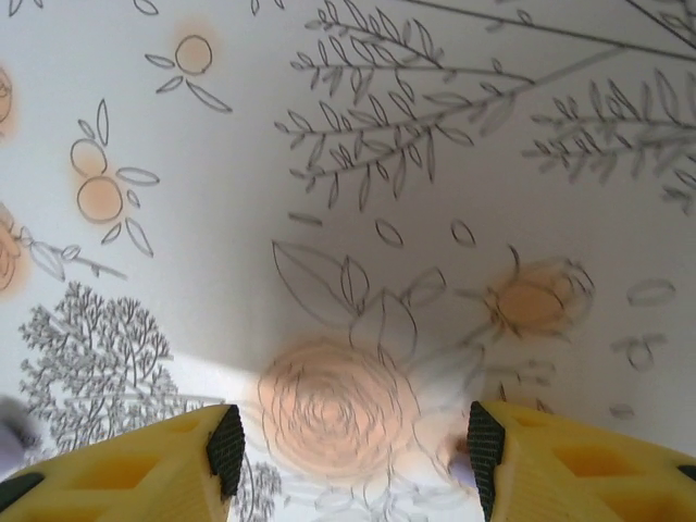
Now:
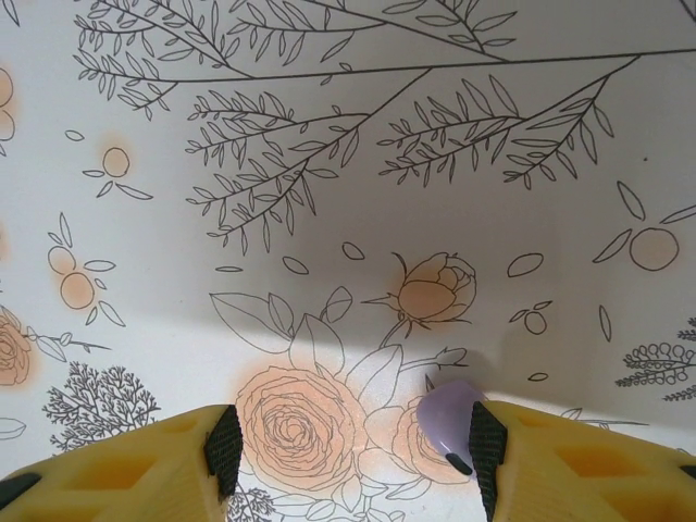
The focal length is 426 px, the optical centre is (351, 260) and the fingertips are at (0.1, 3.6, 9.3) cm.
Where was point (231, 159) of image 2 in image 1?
[346, 89]
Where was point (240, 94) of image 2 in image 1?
[382, 13]
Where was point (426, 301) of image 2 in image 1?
[529, 308]
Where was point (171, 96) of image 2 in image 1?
out of view
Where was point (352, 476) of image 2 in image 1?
[382, 471]
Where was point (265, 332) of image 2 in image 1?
[329, 300]
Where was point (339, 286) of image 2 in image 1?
[434, 269]
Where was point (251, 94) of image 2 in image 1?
[396, 17]
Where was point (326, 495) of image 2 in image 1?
[346, 485]
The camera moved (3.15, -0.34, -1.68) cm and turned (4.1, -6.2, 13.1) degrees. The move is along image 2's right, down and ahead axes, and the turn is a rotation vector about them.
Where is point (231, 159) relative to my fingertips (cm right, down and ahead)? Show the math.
Match in image 1: (346, 89)
Lens distortion: small
Without the rotation = (346, 89) rotated by (-4.1, 6.2, -13.1) degrees = (357, 123)
Shift in x = 357 − 231 = 126 px
Pixels from centre = 357 − 351 = 6 px
Depth = (focal length × move right − pixels from centre × move ahead) ÷ shift = (426 × 3.15 − 6 × (-1.68)) ÷ 126 = (1341.9 − (-10.08)) ÷ 126 = 1351.98 ÷ 126 = 10.7 cm
Right of the camera = (x − centre x) × depth ÷ focal length = (231 − 351) × 10.7 ÷ 426 = -3.0 cm
Down from the camera = (y − centre y) × depth ÷ focal length = (159 − 260) × 10.7 ÷ 426 = -2.5 cm
Offset = (right, down, depth) − fingertips = (-3.0, -2.5, 10.7) − (0.1, 3.6, 9.3) = (-3.1, -6.1, 1.4) cm
Between the fingers? no
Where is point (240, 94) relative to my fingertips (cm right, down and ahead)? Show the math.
Match in image 1: (382, 13)
Lens distortion: small
Without the rotation = (382, 13) rotated by (-4.1, 6.2, -13.1) degrees = (374, 45)
Shift in x = 374 − 240 = 134 px
Pixels from centre = 374 − 351 = 23 px
Depth = (focal length × move right − pixels from centre × move ahead) ÷ shift = (426 × 3.15 − 23 × (-1.68)) ÷ 134 = (1341.9 − (-38.64)) ÷ 134 = 1380.54 ÷ 134 = 10.3 cm
Right of the camera = (x − centre x) × depth ÷ focal length = (240 − 351) × 10.3 ÷ 426 = -2.7 cm
Down from the camera = (y − centre y) × depth ÷ focal length = (94 − 260) × 10.3 ÷ 426 = -4.0 cm
Offset = (right, down, depth) − fingertips = (-2.7, -4.0, 10.3) − (0.1, 3.6, 9.3) = (-2.8, -7.6, 1.0) cm
Between the fingers? no
